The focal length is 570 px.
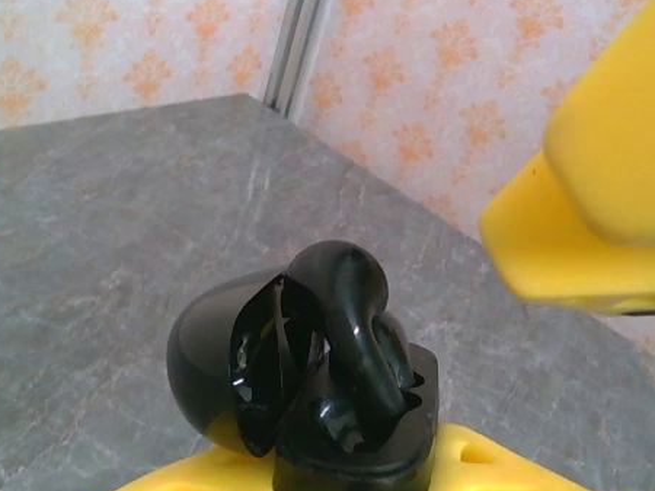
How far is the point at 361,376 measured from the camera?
7.7 cm

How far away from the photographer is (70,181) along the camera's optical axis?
484 millimetres

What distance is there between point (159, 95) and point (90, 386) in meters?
0.40

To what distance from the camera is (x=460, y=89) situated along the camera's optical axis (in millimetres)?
635

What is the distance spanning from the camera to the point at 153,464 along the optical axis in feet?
1.01

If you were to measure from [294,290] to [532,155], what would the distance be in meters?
0.58

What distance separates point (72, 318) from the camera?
1.211ft

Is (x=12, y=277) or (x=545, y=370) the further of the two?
(x=545, y=370)

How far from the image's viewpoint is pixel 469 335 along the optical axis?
1.563 feet

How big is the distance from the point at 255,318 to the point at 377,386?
0.02 m

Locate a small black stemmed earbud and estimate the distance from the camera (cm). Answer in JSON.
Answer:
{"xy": [354, 321], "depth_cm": 7.8}

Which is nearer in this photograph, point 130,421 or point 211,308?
point 211,308

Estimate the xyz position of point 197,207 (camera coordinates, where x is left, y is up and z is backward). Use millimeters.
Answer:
(114, 33, -509)

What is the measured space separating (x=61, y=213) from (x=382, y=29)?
421mm

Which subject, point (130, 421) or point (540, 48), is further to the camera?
point (540, 48)

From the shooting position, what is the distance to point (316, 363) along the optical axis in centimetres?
8.4

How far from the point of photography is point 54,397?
1.053ft

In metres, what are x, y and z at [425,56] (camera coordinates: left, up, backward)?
(-0.112, 0.216, -0.650)
